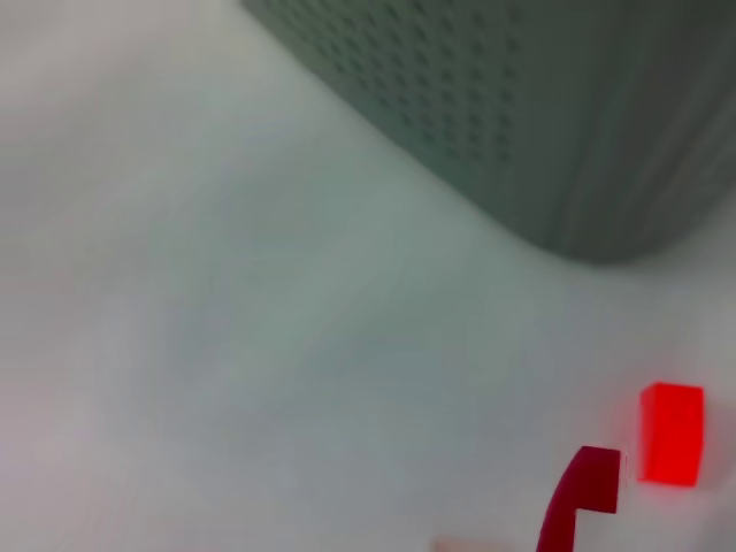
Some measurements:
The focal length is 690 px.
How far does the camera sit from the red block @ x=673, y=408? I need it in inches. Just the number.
9.4

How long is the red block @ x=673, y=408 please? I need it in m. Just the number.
0.033

